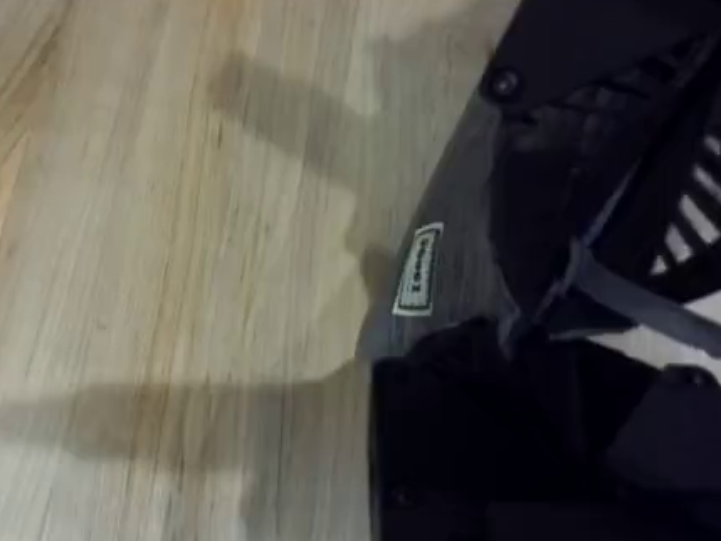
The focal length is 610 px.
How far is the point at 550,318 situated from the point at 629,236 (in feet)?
0.124

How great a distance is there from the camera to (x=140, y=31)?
11.61 inches

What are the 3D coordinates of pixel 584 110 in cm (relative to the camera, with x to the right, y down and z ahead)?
(5.1, -3.6, 14.0)

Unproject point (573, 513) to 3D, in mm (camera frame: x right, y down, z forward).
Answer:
(37, 42, 105)

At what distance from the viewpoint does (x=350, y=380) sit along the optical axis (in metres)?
0.271

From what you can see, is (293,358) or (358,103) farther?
(358,103)

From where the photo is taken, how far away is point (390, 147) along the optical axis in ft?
0.990

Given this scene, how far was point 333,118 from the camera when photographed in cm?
30.0

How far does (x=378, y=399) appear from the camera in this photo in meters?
0.150

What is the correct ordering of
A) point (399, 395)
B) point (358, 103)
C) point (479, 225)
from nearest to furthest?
point (399, 395) → point (479, 225) → point (358, 103)

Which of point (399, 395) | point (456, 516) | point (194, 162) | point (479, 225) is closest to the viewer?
point (456, 516)

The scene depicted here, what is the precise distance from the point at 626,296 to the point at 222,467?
6.97 inches

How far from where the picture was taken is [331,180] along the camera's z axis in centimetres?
29.2

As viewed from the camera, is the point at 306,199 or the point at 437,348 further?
the point at 306,199

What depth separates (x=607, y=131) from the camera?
13.9 cm

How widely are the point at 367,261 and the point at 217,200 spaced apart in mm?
74

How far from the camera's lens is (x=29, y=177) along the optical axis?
26.9 centimetres

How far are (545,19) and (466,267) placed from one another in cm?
9.2

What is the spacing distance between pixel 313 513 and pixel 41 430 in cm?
11.6

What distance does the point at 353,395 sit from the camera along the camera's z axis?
26.9cm

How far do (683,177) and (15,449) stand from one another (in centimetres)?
25.2

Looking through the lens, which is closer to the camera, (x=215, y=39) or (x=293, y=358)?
(x=293, y=358)

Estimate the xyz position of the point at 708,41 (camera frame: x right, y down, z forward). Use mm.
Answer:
(72, -47, 128)
